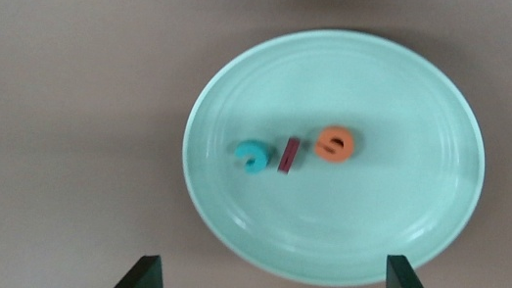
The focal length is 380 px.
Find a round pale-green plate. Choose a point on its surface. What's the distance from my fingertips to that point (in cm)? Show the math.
Where the fingertips would meet: at (275, 263), depth ≈ 16.4 cm
Round pale-green plate: at (341, 214), depth ≈ 28.3 cm
Ahead = object depth − fingertip depth = 28.3 − 16.4 = 11.9 cm
Right of the fingertips ≈ 4.1 cm
Down from the fingertips ≈ 0.8 cm
Distance = √(ahead² + right² + down²) = √(11.9² + 4.1² + 0.8²) = 12.6 cm
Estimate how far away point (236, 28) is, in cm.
23.6
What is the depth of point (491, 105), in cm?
24.1
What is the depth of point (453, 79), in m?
0.237
